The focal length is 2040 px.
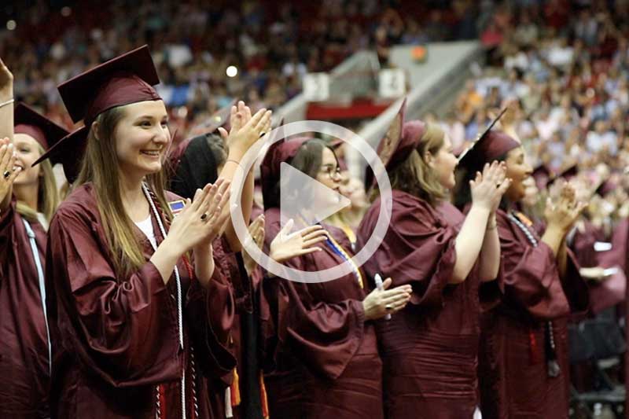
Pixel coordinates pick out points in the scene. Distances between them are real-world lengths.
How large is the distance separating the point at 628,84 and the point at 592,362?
14702 mm

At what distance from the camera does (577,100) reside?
1186 inches

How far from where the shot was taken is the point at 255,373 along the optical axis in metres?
8.80

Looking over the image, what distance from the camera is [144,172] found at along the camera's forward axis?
677 centimetres

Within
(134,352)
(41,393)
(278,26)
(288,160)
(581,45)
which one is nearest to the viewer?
(134,352)

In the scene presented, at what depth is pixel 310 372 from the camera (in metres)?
9.02

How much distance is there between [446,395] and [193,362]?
2.86 m

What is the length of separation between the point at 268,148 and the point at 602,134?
1799 cm

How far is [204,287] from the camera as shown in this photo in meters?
6.72

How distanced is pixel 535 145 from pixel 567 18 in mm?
11304

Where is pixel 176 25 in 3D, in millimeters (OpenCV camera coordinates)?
(-3064, -4086, 45250)

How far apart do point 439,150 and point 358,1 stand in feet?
112

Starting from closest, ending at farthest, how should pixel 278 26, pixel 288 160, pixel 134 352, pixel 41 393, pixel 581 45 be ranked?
pixel 134 352 → pixel 41 393 → pixel 288 160 → pixel 581 45 → pixel 278 26

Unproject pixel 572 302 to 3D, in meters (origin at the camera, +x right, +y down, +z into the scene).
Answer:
(1.50, 0.54, 11.84)

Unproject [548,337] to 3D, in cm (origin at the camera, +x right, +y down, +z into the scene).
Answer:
(129, 71, 1126)

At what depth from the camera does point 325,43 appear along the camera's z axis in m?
41.7

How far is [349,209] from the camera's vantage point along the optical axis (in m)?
12.3

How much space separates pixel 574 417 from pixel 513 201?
2.58 metres

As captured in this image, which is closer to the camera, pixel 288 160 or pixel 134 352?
pixel 134 352

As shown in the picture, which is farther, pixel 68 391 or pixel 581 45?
pixel 581 45

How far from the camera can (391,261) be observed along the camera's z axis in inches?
379

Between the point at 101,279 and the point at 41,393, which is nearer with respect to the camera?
the point at 101,279

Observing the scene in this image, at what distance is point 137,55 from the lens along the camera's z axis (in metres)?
6.94
